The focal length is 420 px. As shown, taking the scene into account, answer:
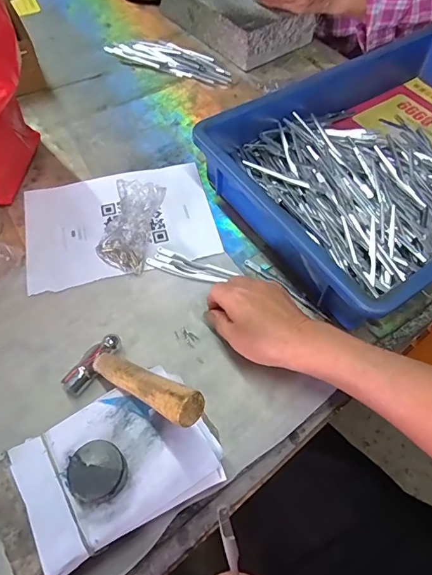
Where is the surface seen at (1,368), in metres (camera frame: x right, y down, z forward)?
(-0.198, 0.075, 0.390)

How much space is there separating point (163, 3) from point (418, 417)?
723 millimetres

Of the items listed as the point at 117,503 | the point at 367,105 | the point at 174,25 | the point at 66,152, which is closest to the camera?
the point at 117,503

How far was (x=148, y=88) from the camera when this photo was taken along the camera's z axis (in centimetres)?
60.2

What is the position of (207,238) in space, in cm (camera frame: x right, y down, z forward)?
(-0.9, -5.6, 47.2)

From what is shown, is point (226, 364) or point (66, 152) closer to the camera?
point (226, 364)

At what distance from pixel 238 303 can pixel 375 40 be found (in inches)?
22.52

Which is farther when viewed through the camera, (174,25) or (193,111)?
(174,25)

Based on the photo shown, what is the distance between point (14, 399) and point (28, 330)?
66 millimetres

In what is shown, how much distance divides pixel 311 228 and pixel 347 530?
289 millimetres

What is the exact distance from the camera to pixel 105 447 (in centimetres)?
30.5

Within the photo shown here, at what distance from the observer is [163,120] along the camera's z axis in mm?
574

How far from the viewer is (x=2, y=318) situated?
41.1 cm

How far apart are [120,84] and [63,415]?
18.57 inches

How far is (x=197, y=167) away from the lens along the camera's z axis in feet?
1.733

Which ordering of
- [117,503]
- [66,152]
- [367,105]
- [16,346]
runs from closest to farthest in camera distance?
[117,503] < [16,346] < [66,152] < [367,105]

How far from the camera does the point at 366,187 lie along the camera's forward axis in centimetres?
47.9

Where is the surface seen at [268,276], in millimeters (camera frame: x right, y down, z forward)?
(56, -12, 449)

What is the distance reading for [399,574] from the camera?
1.202 feet

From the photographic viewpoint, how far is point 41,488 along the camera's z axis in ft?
0.999

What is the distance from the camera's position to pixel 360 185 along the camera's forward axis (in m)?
0.480

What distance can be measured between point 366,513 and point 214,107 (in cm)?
51.9
